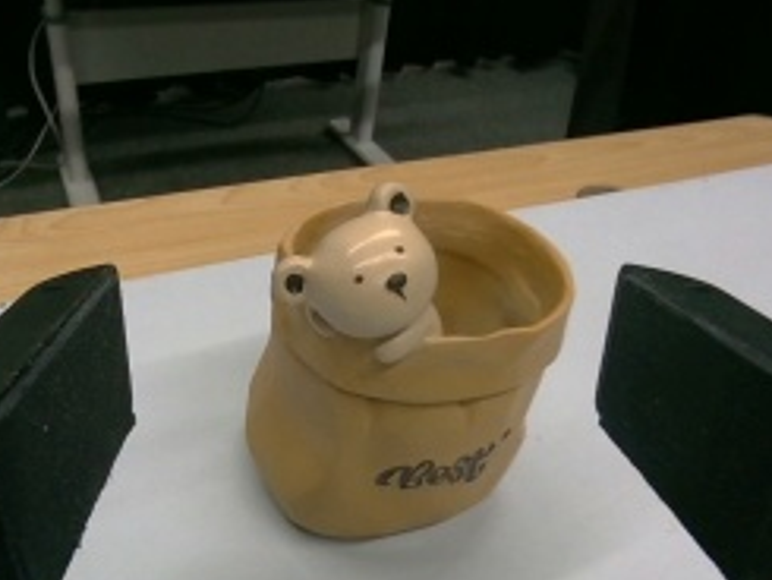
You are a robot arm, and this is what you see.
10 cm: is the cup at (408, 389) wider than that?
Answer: No
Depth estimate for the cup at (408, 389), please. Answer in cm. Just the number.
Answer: 16.2
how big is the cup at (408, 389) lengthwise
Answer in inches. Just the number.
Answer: 3.9
